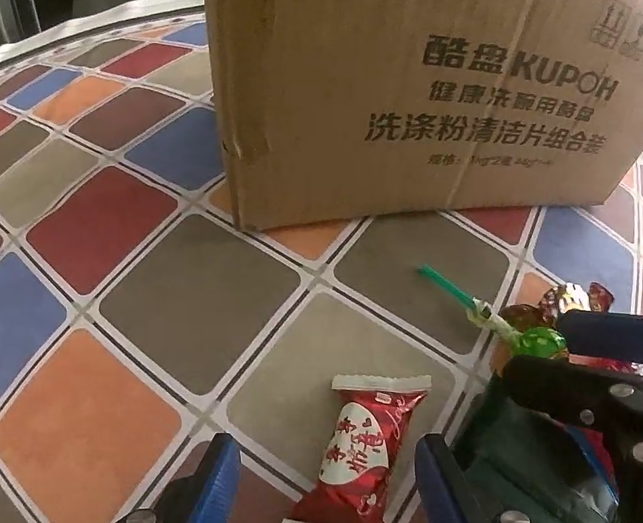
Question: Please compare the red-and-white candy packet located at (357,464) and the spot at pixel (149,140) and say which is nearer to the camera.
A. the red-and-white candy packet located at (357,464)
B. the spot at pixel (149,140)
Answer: A

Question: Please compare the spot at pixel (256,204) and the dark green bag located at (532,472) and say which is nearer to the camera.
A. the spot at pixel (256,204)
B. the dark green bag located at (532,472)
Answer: B

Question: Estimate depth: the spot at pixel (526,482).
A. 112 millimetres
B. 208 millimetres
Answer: A

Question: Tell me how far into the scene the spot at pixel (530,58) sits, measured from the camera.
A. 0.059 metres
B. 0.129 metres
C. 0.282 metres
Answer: B

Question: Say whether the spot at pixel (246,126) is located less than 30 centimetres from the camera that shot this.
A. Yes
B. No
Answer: A

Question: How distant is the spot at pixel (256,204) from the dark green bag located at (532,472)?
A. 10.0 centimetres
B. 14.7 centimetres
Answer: B

